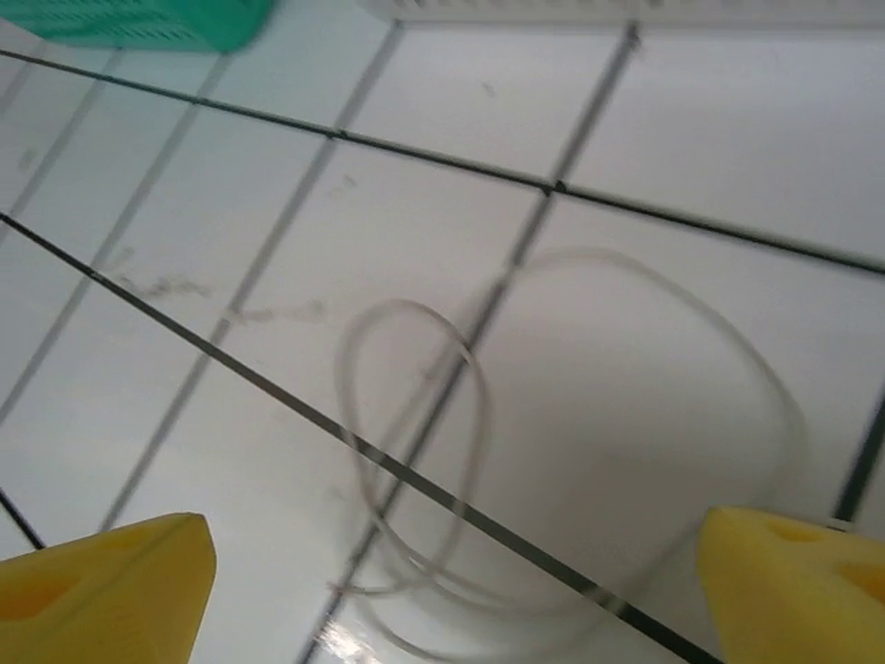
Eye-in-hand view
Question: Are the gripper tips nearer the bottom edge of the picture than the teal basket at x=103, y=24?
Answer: yes

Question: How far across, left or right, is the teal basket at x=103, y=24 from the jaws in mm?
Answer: left 178

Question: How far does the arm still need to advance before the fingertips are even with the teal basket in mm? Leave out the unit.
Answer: 253

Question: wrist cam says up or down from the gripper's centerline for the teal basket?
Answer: up

